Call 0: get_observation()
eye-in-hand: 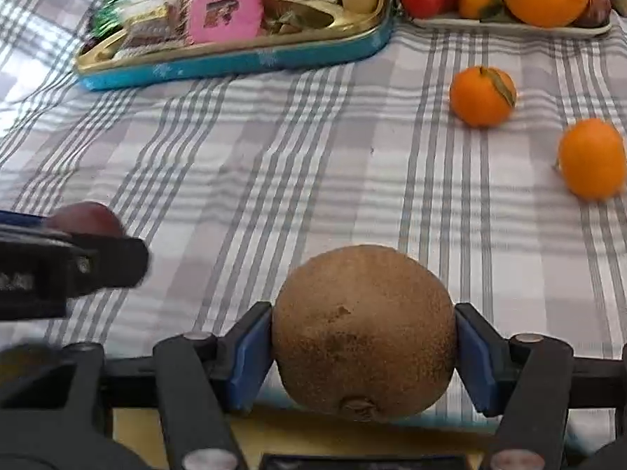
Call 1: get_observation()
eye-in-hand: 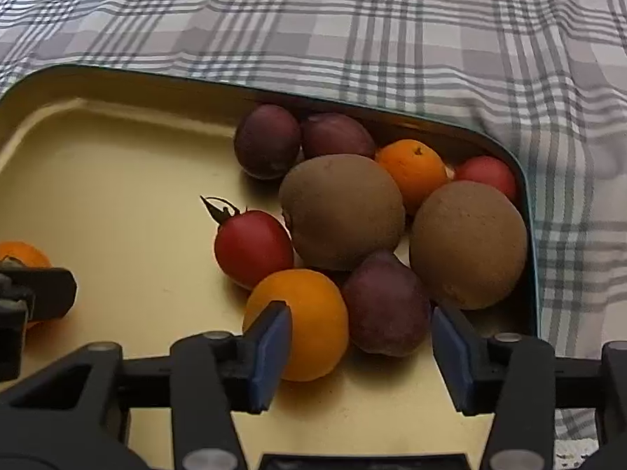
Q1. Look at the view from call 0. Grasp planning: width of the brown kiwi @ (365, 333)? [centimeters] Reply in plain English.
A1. 4.3 cm or so.

